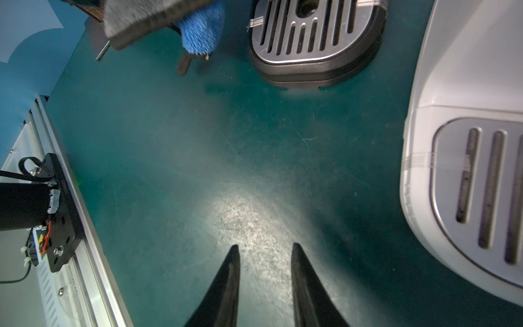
How far to go forward till I'm level with the fluffy blue cloth at (200,26)? Round it. Don't use digits.
=> Four inches
In this wrist-cam shot, is the fluffy blue cloth at (200,26) on the left or the right side of the fingers?
=> Left
How far is the fluffy blue cloth at (200,26) displaced vertically from the end effector's aim, in the end effector frame? Round it. Don't use digits.
=> Up four inches
